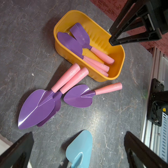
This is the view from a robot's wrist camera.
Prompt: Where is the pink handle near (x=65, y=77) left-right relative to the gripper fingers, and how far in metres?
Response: Probably 0.036 m left.

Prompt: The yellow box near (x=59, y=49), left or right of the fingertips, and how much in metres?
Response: For the yellow box near (x=59, y=49): 0.056 m left.

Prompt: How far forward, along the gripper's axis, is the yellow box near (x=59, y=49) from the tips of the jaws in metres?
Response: About 0.243 m, forward only.

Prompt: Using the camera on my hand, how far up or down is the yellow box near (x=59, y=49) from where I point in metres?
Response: About 0.044 m up.

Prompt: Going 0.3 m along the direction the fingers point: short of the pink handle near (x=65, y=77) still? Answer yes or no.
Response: No.

